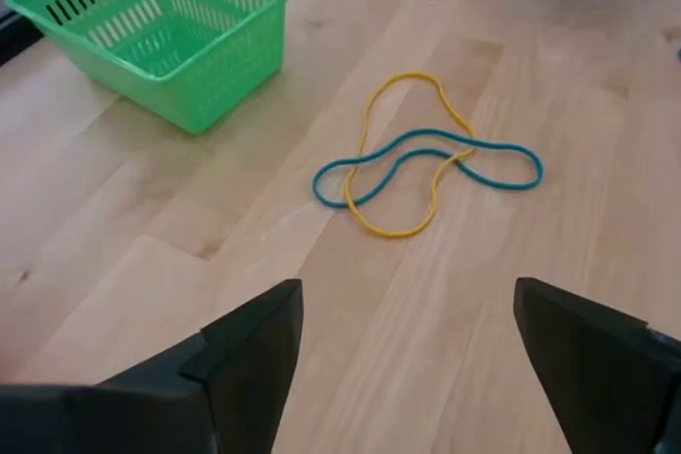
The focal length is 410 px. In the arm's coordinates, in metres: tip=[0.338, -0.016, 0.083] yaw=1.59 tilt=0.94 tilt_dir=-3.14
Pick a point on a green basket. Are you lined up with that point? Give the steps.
Green basket: pixel (179, 39)
Where the gripper would land, going straight down: (387, 385)
Error right in the image ≈ -0.162 m
Error up in the image ≈ 0.264 m
Image right, in the arm's axes = (cos(yaw), sin(yaw)) = (cos(1.59), sin(1.59)) = (-0.019, 1.000)
Image up, in the arm's axes = (-sin(yaw), cos(yaw)) = (-1.000, -0.019)
Move = error right * image right + error up * image up = -0.162 * (-0.019, 1.000) + 0.264 * (-1.000, -0.019) = (-0.261, -0.167) m
Target = tip + move = (0.338, -0.016) + (-0.261, -0.167) = (0.077, -0.183) m
Distance to move = sqrt((-0.261)^2 + (-0.167)^2) = 0.310 m
Lined up (within 0.02 m)? 0.310 >= 0.02, so no
